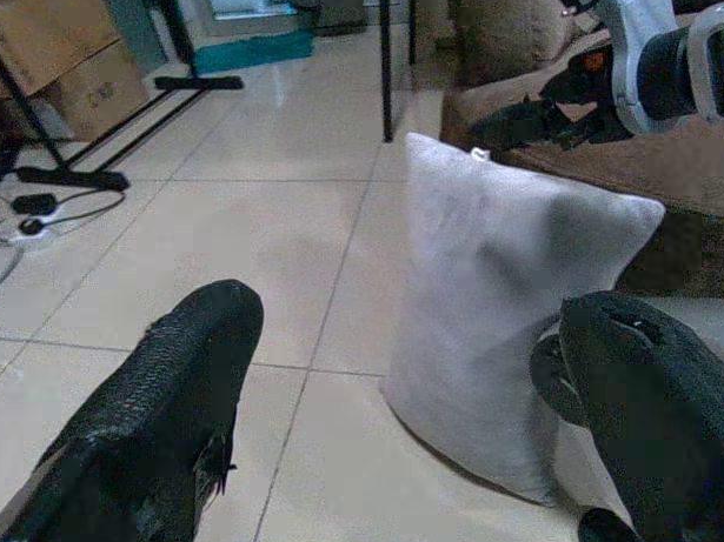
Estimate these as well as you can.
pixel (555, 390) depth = 424 mm.
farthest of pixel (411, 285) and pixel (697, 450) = Pixel (411, 285).
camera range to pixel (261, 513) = 631 mm.
